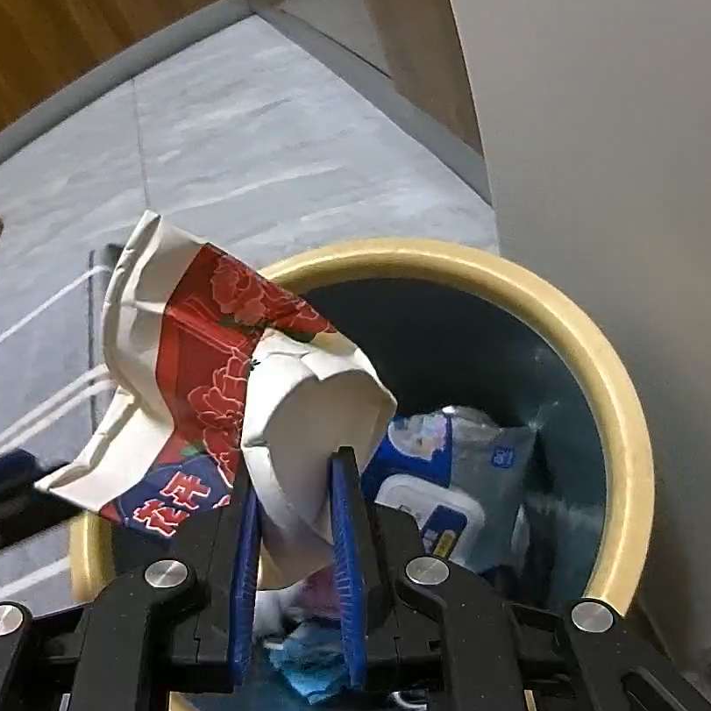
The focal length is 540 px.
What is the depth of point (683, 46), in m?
0.105
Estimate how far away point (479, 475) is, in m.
0.274
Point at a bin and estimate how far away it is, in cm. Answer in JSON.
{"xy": [451, 322], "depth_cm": 27.6}
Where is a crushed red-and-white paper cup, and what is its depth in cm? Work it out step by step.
Location: (227, 369)
Edge pixels: (172, 534), (277, 285)
Size in pixels = √((277 − 172)² + (534 − 285)²) = 270 px
Real size ≈ 6.5 cm
Distance from the camera = focal length × real size / size in pixels = 540 × 6.5 / 270 = 13.0 cm
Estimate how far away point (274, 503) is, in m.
0.105
